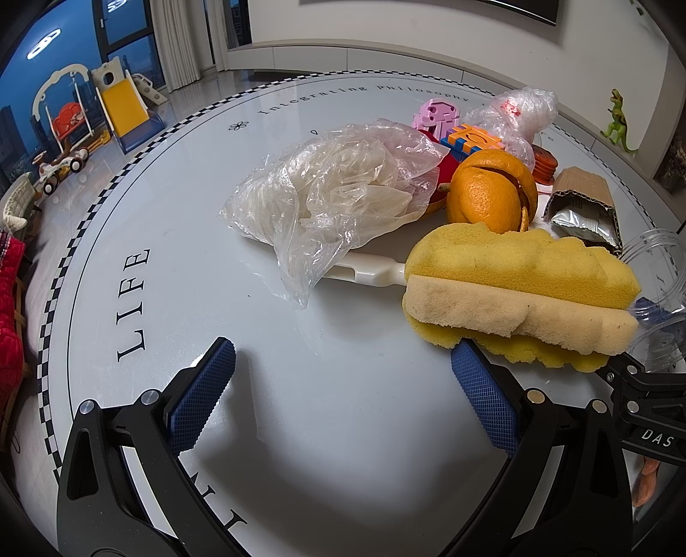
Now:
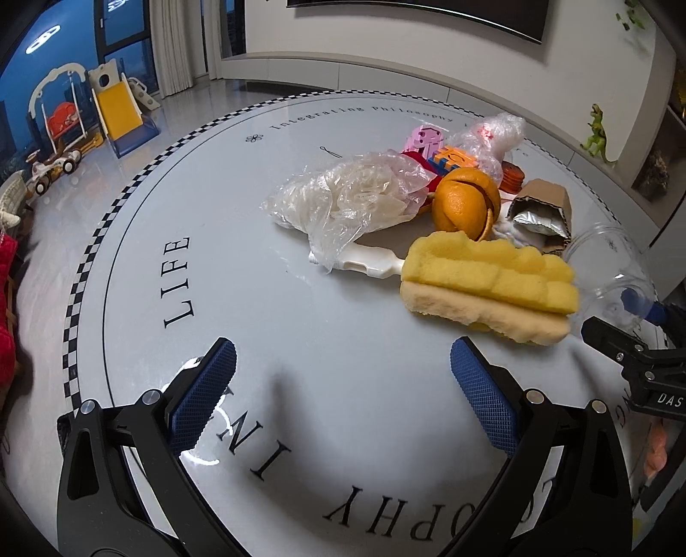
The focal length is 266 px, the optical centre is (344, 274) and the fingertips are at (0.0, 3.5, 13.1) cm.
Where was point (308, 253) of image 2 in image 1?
[278, 274]
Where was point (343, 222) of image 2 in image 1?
[315, 236]
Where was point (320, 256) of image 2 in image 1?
[289, 284]
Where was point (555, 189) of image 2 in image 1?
[596, 182]
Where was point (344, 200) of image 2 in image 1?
[315, 201]
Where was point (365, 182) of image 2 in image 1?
[345, 170]
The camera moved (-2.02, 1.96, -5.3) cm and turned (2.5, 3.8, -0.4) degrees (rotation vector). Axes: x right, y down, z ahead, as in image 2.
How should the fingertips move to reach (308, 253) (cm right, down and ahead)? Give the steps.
Match in image 1: (278, 274)
Lens distortion: small
Without the rotation = (278, 274) rotated by (-2.5, -3.8, 0.4) degrees = (259, 285)
Disparity in x = 259 - 308 = -49 px
Pixels from centre = 259 - 344 = -85 px
Depth = (focal length × move right - pixels from centre × move ahead) / disparity = (266 × (-2.02) - (-85) × (-5.3)) / (-49) = (-537.32 - 450.5) / (-49) = -987.82 / (-49) = 20.2 cm
Right of the camera = (x - centre x) × depth / focal length = (308 - 344) × 20.2 / 266 = -2.7 cm
Down from the camera = (y - centre y) × depth / focal length = (253 - 274) × 20.2 / 266 = -1.6 cm
Offset = (right, down, depth) - fingertips = (-2.7, -1.6, 20.2) - (0.0, 3.5, 13.1) = (-2.7, -5.1, 7.1) cm
Is that point where the fingertips would close? no
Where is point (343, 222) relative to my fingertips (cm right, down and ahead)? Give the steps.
Match in image 1: (315, 236)
Lens distortion: small
Without the rotation = (315, 236) rotated by (-2.5, -3.8, 0.4) degrees = (297, 247)
Disparity in x = 297 - 343 = -46 px
Pixels from centre = 297 - 344 = -47 px
Depth = (focal length × move right - pixels from centre × move ahead) / disparity = (266 × (-2.02) - (-47) × (-5.3)) / (-46) = (-537.32 - 249.1) / (-46) = -786.42 / (-46) = 17.1 cm
Right of the camera = (x - centre x) × depth / focal length = (343 - 344) × 17.1 / 266 = -0.1 cm
Down from the camera = (y - centre y) × depth / focal length = (222 - 274) × 17.1 / 266 = -3.3 cm
Offset = (right, down, depth) - fingertips = (-0.1, -3.3, 17.1) - (0.0, 3.5, 13.1) = (-0.1, -6.8, 4.0) cm
Is that point where the fingertips would close? no
